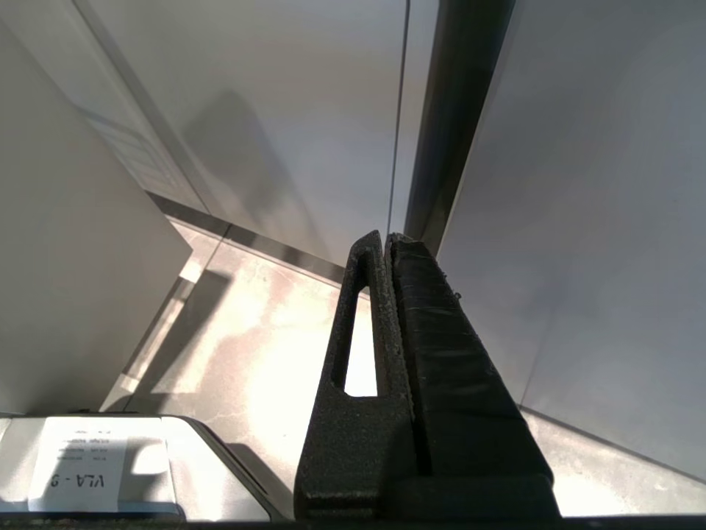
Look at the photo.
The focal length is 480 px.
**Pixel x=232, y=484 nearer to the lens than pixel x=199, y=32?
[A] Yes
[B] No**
[B]

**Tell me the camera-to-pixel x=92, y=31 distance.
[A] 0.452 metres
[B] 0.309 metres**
[A]

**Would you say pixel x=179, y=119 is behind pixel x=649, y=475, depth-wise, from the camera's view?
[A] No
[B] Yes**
[A]

